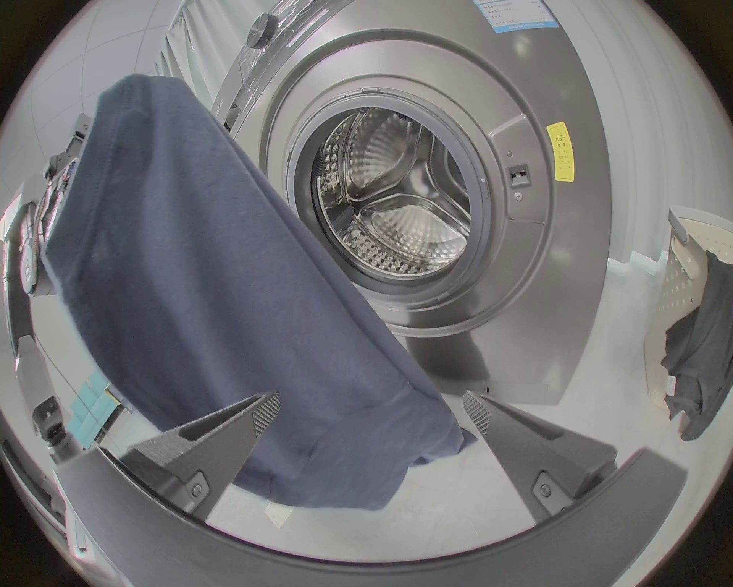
How much distance separates the camera from the surface at [501, 361]? Measure in mm. Digits only.

292

How much distance separates the camera from the surface at [288, 192]? Measure in mm. Digits only.

310

How much distance separates the camera from the surface at [413, 111]? Measure in mm. Digits only.

157

How much distance separates the camera from the surface at [389, 143]? Measure in mm. Digits only.

432

How much distance separates the camera from the surface at [430, 352]? Measure in mm. Digits only.

371

How much distance separates the camera from the surface at [536, 268]? Measure in mm. Digits only.

186

